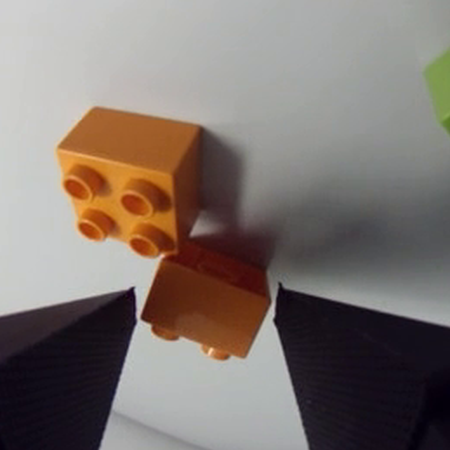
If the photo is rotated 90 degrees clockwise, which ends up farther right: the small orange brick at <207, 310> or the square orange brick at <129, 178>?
the square orange brick
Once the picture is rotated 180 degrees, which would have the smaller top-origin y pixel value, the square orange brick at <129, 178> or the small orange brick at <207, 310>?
the small orange brick
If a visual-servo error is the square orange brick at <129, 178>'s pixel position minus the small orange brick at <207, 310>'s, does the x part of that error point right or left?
left
